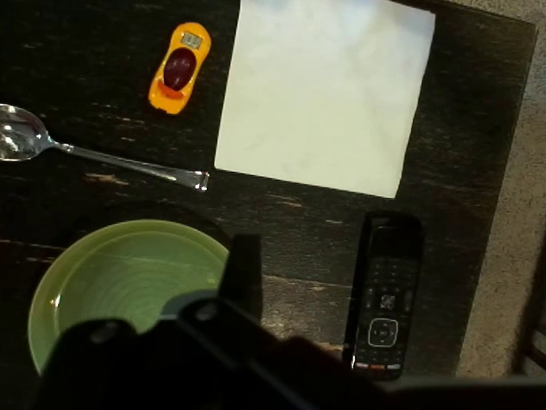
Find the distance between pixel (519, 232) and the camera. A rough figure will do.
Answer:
approx. 97 cm
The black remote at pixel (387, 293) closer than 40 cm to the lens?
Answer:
nope
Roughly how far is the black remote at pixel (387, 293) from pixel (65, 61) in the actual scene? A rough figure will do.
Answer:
approx. 34 cm
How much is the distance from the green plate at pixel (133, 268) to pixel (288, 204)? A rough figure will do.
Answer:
approx. 14 cm
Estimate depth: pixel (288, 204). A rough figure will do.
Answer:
approx. 51 cm
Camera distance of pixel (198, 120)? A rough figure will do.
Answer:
approx. 49 cm
